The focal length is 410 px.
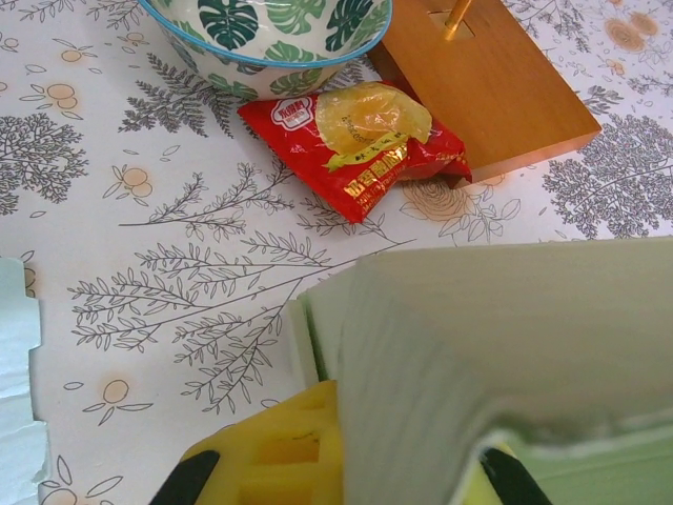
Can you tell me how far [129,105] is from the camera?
0.20m

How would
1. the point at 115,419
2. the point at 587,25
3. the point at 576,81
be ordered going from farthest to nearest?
the point at 587,25, the point at 576,81, the point at 115,419

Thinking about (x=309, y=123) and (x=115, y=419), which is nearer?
(x=115, y=419)

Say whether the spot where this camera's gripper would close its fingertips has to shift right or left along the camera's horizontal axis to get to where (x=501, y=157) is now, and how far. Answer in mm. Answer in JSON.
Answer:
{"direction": "right", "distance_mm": 89}

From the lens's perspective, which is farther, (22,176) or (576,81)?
(576,81)

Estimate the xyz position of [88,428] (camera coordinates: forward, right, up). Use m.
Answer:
(0.144, -0.089, -0.062)

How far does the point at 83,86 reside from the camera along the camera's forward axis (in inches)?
7.92

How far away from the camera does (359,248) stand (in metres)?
0.20

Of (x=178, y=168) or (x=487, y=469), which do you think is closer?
(x=487, y=469)

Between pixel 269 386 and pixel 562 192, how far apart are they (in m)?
0.21

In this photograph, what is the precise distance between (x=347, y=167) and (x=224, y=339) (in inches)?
3.72

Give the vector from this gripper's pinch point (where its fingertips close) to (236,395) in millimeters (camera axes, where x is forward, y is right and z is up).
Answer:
(67, -43, -22)

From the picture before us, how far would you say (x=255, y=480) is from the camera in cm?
5.9

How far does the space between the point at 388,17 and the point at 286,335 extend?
0.509 ft

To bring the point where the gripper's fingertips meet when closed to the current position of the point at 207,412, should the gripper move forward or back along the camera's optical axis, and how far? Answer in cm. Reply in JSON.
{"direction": "forward", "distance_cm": 6.2}

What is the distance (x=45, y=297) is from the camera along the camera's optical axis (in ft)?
0.52

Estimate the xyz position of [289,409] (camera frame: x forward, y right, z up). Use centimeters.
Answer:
(7.8, -1.0, -3.0)

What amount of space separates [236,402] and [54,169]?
0.13 m

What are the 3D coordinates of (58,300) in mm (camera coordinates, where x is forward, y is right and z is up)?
(159, -110, -18)

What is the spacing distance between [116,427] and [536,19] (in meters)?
0.40

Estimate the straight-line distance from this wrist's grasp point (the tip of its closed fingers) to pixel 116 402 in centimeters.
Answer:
10.3

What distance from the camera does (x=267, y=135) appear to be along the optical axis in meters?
0.20

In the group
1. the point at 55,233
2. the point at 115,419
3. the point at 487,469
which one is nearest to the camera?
the point at 487,469

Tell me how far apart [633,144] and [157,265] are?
12.91 inches

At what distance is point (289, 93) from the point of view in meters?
0.20

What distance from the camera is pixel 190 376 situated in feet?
0.52

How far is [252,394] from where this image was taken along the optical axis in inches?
6.40
